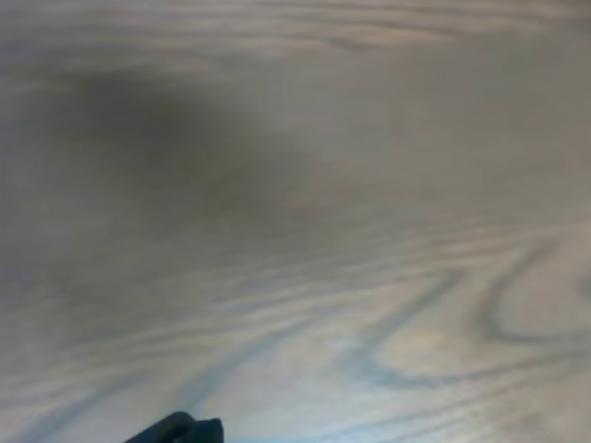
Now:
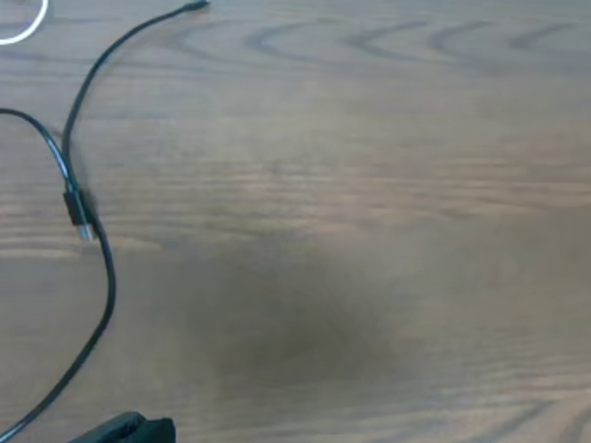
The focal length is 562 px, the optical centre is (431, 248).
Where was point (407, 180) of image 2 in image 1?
out of view
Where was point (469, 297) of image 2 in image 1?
[371, 153]
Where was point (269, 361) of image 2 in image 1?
[124, 251]
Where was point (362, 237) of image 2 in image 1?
[230, 78]
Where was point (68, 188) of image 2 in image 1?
out of view
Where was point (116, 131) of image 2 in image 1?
out of view
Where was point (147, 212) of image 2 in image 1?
out of view
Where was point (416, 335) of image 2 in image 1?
[309, 204]
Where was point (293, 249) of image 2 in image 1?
[136, 98]
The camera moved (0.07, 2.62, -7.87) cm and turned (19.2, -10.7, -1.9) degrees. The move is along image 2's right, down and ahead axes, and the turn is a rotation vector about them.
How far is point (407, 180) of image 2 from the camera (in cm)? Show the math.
In image 1: out of view, so can't triangulate
Depth by eye: about 53.4 cm
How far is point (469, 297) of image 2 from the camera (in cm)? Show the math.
In image 1: (371, 153)
Lens distortion: small
With the camera's turn undone = (371, 153) rotated by (-19.2, 10.7, 1.9) degrees = (477, 343)
Shift in y = 343 - 297 = 46 px
Pixels from centre = 343 - 248 = 95 px
Depth = (focal length * move down - pixels from centre * move ahead) / shift = (562 * 2.62 - 95 * (-7.87)) / 46 = (1472.44 - (-747.65)) / 46 = 2220.09 / 46 = 48.3 cm
